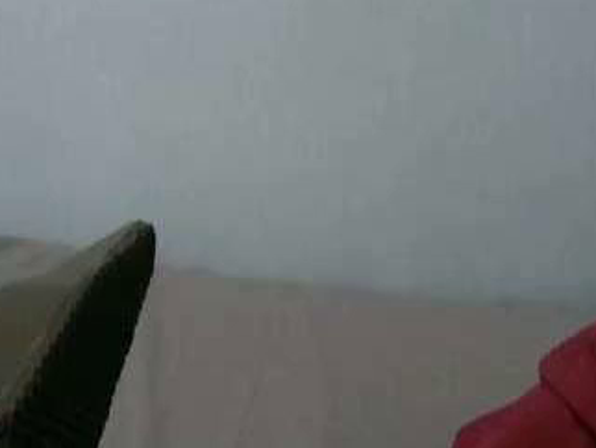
* **the spot at pixel (x=354, y=304) camera distance:** 0.641 metres
* **nearest pick (the spot at pixel (x=36, y=391), the spot at pixel (x=184, y=291)):** The spot at pixel (x=36, y=391)
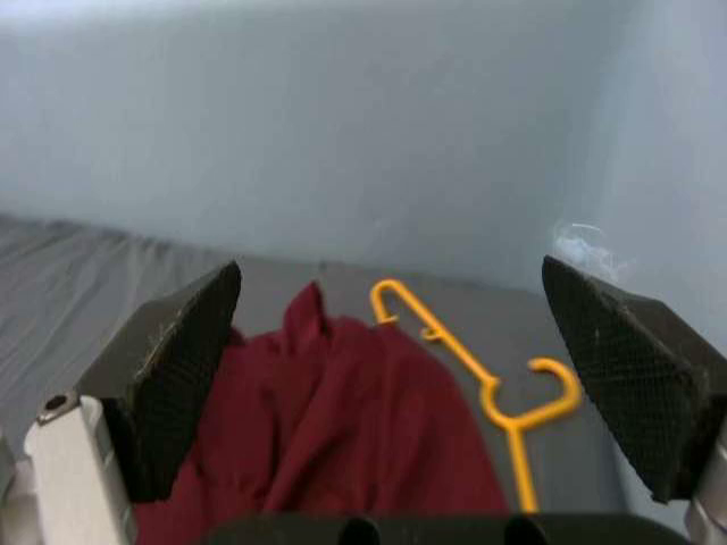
* **the spot at pixel (x=379, y=208) camera distance:** 0.641 metres
